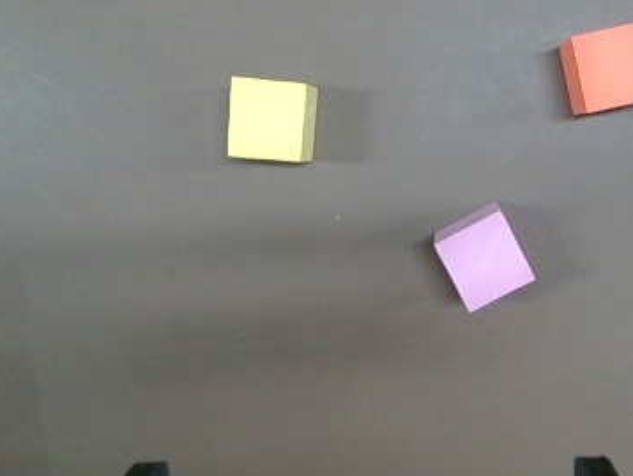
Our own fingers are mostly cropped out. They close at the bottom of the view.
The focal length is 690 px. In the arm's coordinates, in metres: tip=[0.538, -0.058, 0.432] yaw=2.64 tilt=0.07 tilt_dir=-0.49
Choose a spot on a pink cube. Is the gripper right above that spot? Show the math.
Pink cube: pixel (480, 252)
Spot straight below the gripper: (435, 225)
Gap right in the picture ≈ 0.036 m
Gap up in the picture ≈ -0.013 m
Picture right, in the arm's axes = (cos(yaw), sin(yaw)) = (cos(2.64), sin(2.64)) = (-0.877, 0.481)
Picture up, in the arm's axes = (-sin(yaw), cos(yaw)) = (-0.481, -0.877)
Move = gap right · picture right + gap up · picture up = 0.036 · (-0.877, 0.481) + (-0.013) · (-0.481, -0.877) = (-0.025, 0.029) m
Goal = tip + move = (0.538, -0.058) + (-0.025, 0.029) = (0.513, -0.029) m
Distance to move = √((-0.025)² + 0.029²) = 0.038 m
Lined up (within 0.02 m)? 0.038 ≥ 0.02, so no
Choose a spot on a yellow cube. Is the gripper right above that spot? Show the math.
Yellow cube: pixel (271, 119)
Spot straight below the gripper: (435, 225)
Gap right in the picture ≈ -0.125 m
Gap up in the picture ≈ 0.091 m
Picture right, in the arm's axes = (cos(yaw), sin(yaw)) = (cos(2.64), sin(2.64)) = (-0.877, 0.481)
Picture up, in the arm's axes = (-sin(yaw), cos(yaw)) = (-0.481, -0.877)
Move = gap right · picture right + gap up · picture up = -0.125 · (-0.877, 0.481) + 0.091 · (-0.481, -0.877) = (0.066, -0.140) m
Goal = tip + move = (0.538, -0.058) + (0.066, -0.140) = (0.604, -0.198) m
Distance to move = √(0.066² + (-0.140)²) = 0.155 m
Lined up (within 0.02 m)? 0.155 ≥ 0.02, so no
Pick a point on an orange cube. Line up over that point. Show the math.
Orange cube: pixel (614, 69)
Spot straight below the gripper: (435, 225)
Gap right in the picture ≈ 0.137 m
Gap up in the picture ≈ 0.125 m
Picture right, in the arm's axes = (cos(yaw), sin(yaw)) = (cos(2.64), sin(2.64)) = (-0.877, 0.481)
Picture up, in the arm's axes = (-sin(yaw), cos(yaw)) = (-0.481, -0.877)
Move = gap right · picture right + gap up · picture up = 0.137 · (-0.877, 0.481) + 0.125 · (-0.481, -0.877) = (-0.180, -0.044) m
Goal = tip + move = (0.538, -0.058) + (-0.180, -0.044) = (0.358, -0.102) m
Distance to move = √((-0.180)² + (-0.044)²) = 0.185 m
Lined up already (within 0.02 m)? 0.185 ≥ 0.02, so no
